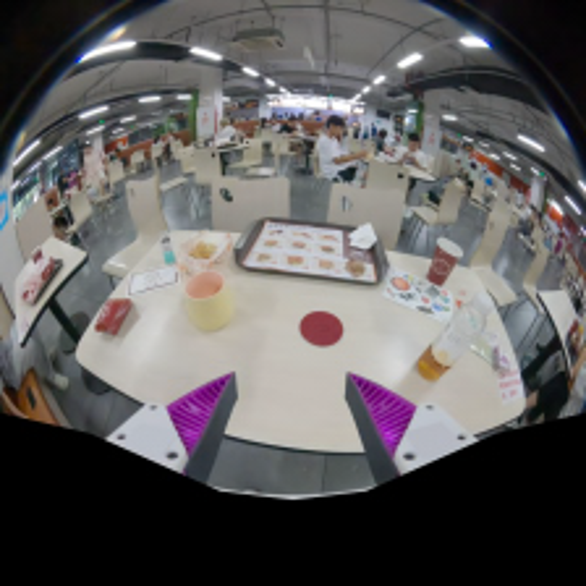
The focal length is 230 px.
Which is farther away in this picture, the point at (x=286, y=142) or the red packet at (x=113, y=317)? The point at (x=286, y=142) is the farther one.
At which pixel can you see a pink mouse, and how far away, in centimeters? I don't see a pink mouse.
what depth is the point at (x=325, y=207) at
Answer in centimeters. Close to 286.5 cm.
